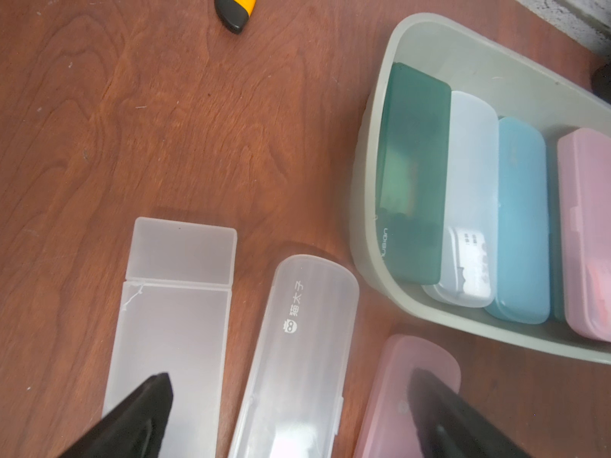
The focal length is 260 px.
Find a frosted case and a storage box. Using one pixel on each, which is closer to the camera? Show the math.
Frosted case: pixel (288, 417), depth ≈ 19.6 cm
Storage box: pixel (530, 94), depth ≈ 27.8 cm
Depths: 19.6 < 27.8
Closer: frosted case
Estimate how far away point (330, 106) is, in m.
0.27
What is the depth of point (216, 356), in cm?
18.2
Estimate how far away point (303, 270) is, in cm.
21.3
